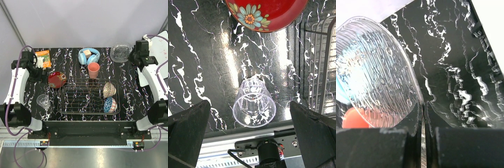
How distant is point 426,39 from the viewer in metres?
0.430

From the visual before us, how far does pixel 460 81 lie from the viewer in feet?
1.251

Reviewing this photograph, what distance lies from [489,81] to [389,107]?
0.279 m

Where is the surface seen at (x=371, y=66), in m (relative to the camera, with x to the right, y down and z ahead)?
(-0.066, -0.023, 0.188)

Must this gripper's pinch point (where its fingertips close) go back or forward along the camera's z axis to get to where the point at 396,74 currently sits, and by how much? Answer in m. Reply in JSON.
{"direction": "forward", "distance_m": 0.027}

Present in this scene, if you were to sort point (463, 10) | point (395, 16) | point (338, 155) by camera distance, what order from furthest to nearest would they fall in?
point (395, 16)
point (463, 10)
point (338, 155)

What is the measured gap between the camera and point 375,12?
46.0 cm

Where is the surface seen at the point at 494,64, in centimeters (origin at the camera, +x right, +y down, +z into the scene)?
(19.5, -5.2, 35.3)

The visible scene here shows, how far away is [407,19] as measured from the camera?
0.461 m

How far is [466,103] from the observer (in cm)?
37.0

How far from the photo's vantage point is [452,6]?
0.409 metres

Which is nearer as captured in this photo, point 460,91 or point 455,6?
point 460,91

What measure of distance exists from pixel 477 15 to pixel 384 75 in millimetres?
313

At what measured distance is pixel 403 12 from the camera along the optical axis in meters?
0.470

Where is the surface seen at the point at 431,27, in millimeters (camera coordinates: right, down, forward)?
(36, -178, 428)

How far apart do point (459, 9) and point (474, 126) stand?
0.337 m

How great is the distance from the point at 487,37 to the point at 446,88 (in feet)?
0.553

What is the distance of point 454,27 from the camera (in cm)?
40.0

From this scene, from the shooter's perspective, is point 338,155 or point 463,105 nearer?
point 338,155

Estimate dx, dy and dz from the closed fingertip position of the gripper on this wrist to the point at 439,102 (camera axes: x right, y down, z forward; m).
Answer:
(0.053, 0.033, 0.248)

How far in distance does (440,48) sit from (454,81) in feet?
0.352

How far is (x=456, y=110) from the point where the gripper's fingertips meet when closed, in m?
0.254

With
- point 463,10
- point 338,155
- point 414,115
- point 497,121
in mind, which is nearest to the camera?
point 338,155

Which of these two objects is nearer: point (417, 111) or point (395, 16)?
point (417, 111)

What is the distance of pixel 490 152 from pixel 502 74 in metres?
0.341

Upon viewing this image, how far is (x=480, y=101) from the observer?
1.172 ft

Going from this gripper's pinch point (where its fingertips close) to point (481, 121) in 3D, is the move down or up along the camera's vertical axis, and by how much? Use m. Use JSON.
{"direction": "down", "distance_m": 0.076}
